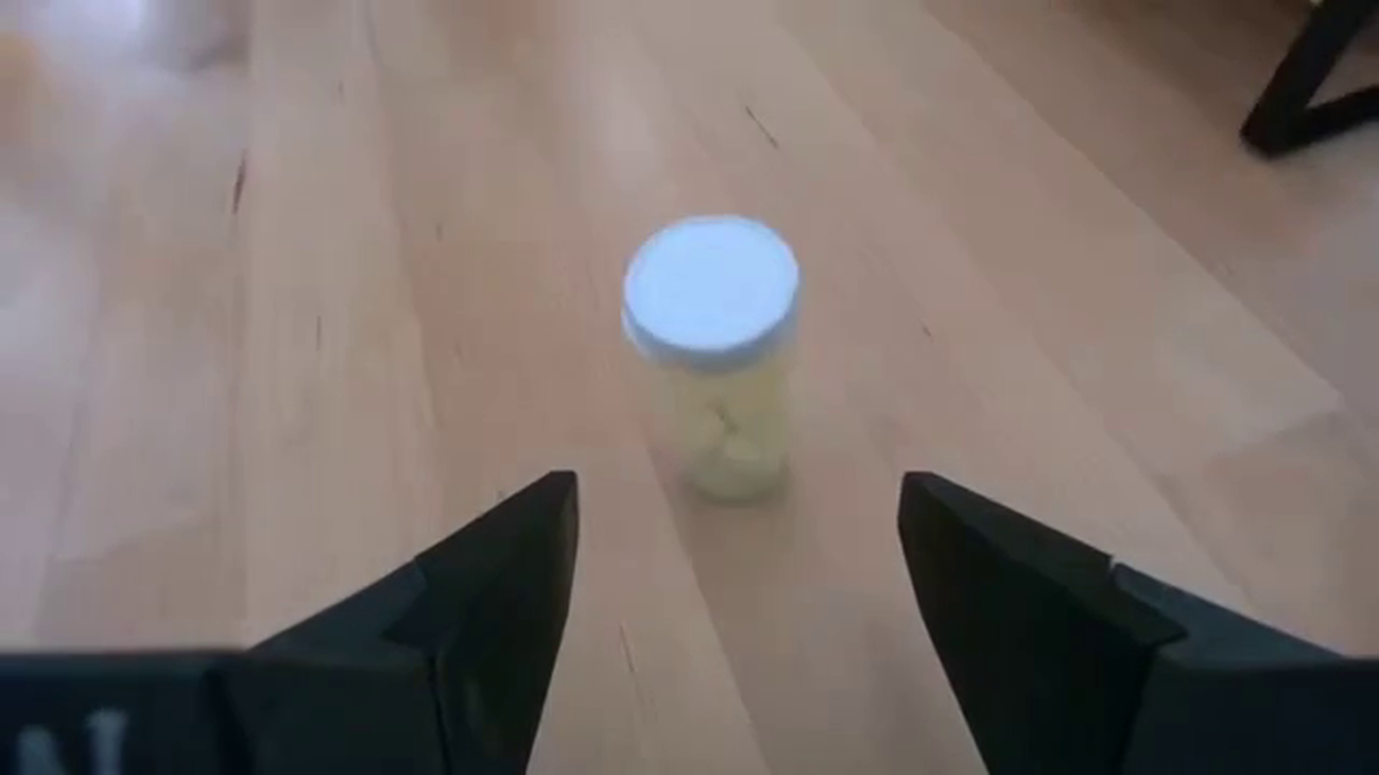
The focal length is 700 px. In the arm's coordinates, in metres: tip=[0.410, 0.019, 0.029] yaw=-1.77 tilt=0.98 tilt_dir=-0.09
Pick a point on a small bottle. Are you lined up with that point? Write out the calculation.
Small bottle: pixel (712, 354)
Going straight down, the gripper lands at: (769, 574)
Gap right in the picture ≈ -0.004 m
Gap up in the picture ≈ 0.015 m
Picture right, in the arm's axes = (cos(yaw), sin(yaw)) = (cos(-1.77), sin(-1.77)) = (-0.198, -0.980)
Picture up, in the arm's axes = (-sin(yaw), cos(yaw)) = (0.980, -0.198)
Move = gap right × picture right + gap up × picture up = -0.004 × (-0.198, -0.980) + 0.015 × (0.980, -0.198) = (0.015, 0.001) m
New position = tip + move = (0.410, 0.019) + (0.015, 0.001) = (0.425, 0.020) m
Distance to move = √(0.015² + 0.001²) = 0.015 m
Lined up (within 0.02 m)? 0.015 < 0.02, so yes
